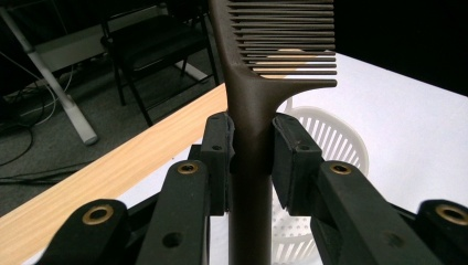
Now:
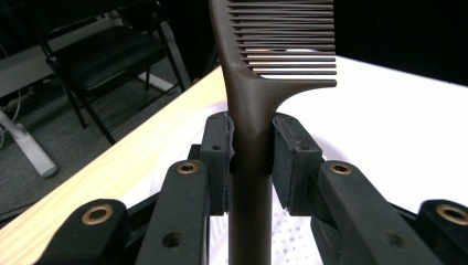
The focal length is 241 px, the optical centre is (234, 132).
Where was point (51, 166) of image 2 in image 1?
[92, 135]
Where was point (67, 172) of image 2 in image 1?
[106, 143]
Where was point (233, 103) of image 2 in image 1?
on the gripper
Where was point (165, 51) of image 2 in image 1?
[204, 42]
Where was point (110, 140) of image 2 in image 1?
[147, 119]
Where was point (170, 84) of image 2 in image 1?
[204, 74]
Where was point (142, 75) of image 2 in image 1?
[179, 63]
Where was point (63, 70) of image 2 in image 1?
[115, 50]
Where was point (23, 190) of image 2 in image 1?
[68, 153]
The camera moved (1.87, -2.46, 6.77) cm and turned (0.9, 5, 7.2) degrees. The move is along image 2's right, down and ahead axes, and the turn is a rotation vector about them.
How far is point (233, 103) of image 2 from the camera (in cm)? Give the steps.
Same point in image 1: it moves with the camera, so can't triangulate
Depth by eye ≈ 10.1 cm
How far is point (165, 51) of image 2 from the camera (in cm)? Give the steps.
Same point in image 1: (204, 42)
Lens distortion: small
Without the rotation = (204, 42) rotated by (-0.9, -5, -7.2) degrees = (172, 51)
Shift in x = 172 - 165 = 7 px, too small to triangulate
Depth by eye ≈ 104.3 cm
